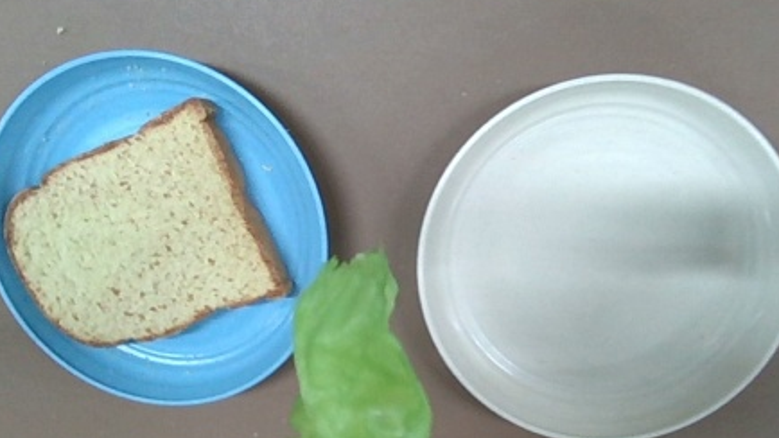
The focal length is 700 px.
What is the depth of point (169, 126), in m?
0.367
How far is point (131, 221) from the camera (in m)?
0.384
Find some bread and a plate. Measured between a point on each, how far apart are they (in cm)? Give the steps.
Bread: at (139, 239), depth ≈ 38.7 cm
Plate: at (614, 248), depth ≈ 37.9 cm
Gap in the image plane ≈ 26.3 cm
Depth gap = 38.7 − 37.9 = 0.8 cm
Distance = √(gap in the image plane² + depth gap²) = √(26.3² + 0.8²) = 26.3 cm
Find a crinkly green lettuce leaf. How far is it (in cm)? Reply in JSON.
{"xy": [363, 415], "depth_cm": 16.0}
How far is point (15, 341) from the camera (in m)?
0.438
